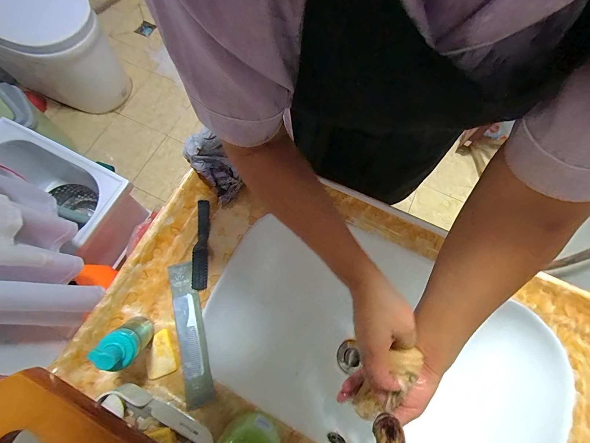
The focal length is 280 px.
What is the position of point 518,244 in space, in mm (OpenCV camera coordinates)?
(230, 24, 298)

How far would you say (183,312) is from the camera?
0.461 m

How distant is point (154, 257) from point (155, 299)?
0.226 ft

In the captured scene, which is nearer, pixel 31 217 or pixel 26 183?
pixel 31 217

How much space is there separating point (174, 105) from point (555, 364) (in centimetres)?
184.6

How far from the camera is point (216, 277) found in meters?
0.486

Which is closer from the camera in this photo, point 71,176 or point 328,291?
point 328,291

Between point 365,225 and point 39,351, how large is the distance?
0.600 m

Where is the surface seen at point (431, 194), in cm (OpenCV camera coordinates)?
(67.8, -13.3, 142.0)

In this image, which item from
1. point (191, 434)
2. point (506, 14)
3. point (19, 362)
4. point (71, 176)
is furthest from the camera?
point (71, 176)

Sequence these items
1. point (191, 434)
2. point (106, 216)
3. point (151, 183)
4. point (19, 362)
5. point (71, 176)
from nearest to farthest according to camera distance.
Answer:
point (191, 434) → point (19, 362) → point (106, 216) → point (71, 176) → point (151, 183)

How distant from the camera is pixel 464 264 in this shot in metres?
0.328

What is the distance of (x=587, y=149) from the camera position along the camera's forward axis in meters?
0.200

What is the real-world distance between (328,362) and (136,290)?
380mm

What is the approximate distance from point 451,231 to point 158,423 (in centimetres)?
39.0

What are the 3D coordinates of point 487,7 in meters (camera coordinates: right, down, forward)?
(0.109, -0.121, 0.161)

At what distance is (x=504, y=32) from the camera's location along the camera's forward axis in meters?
0.165

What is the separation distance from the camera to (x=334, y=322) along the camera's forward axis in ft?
1.964

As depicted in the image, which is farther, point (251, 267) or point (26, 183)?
point (26, 183)

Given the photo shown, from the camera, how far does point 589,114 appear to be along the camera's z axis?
7.48 inches

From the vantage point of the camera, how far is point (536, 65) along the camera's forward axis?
0.197m

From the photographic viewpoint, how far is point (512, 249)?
0.987ft

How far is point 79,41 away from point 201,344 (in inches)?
55.31
